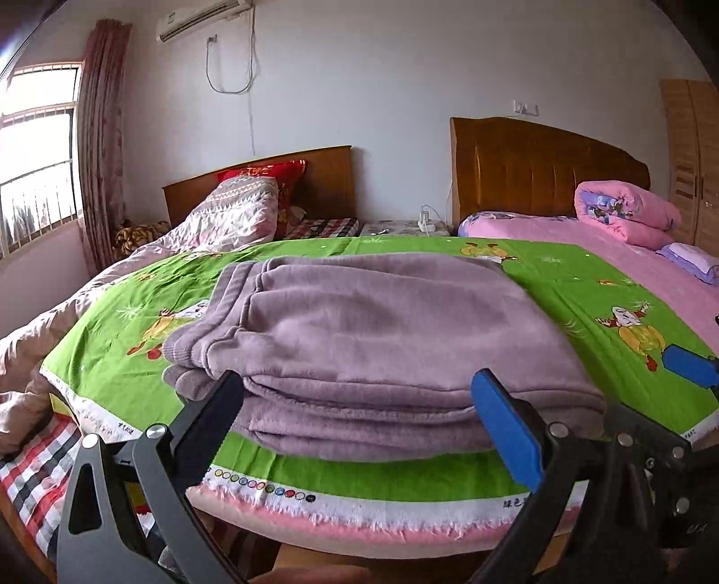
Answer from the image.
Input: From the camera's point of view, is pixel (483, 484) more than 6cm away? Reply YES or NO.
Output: YES.
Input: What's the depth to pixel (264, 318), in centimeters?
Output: Approximately 22.9cm.
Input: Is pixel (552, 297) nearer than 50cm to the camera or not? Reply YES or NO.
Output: YES.
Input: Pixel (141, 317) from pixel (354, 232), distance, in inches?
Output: They're about 50.6in apart.
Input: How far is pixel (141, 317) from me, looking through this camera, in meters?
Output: Depth: 0.347m.
